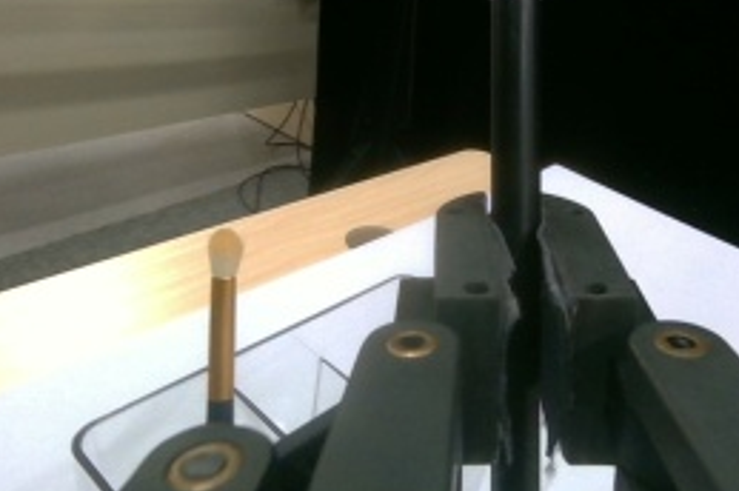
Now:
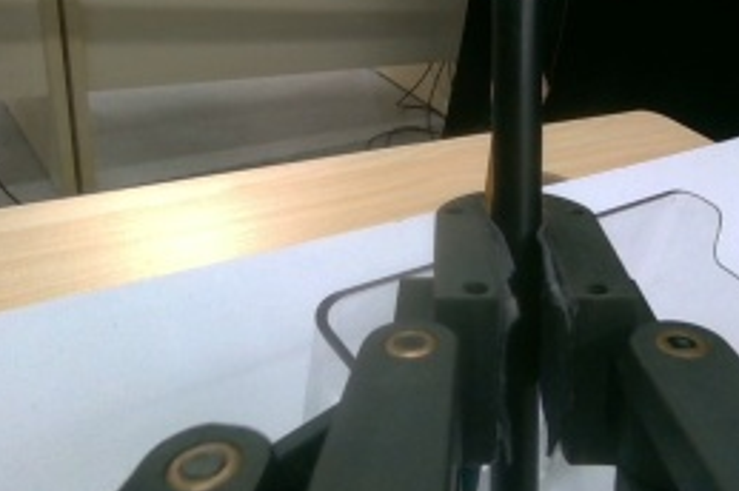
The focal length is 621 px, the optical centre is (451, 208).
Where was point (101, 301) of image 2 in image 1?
out of view
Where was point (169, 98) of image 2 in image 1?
[14, 165]
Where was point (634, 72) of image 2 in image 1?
[484, 97]
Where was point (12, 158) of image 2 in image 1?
out of view
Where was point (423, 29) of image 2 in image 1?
[281, 70]
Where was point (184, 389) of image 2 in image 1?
out of view
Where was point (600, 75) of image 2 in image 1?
[454, 102]
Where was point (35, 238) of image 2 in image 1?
out of view
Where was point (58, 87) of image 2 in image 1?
out of view
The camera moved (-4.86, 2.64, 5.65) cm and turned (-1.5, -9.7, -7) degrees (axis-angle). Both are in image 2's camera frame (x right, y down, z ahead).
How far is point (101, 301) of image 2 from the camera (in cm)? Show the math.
Same point in image 1: out of view, so can't triangulate
Depth by eye ≈ 23.0 cm
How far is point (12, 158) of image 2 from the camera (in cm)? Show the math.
Same point in image 1: out of view, so can't triangulate
Depth by eye ≈ 140.5 cm
